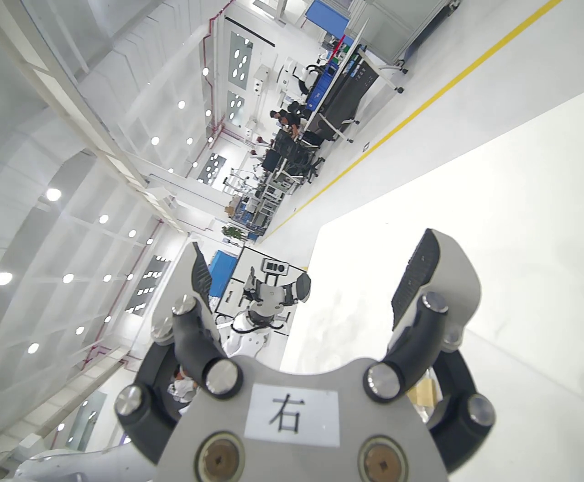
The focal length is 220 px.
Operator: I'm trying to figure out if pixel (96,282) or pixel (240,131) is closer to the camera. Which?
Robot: Pixel (96,282).
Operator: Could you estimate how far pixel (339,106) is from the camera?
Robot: ~2.92m.
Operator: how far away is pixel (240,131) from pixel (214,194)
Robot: ~1.98m.
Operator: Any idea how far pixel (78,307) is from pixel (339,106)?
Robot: ~6.20m.
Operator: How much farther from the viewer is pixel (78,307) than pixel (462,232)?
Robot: ~3.69m.
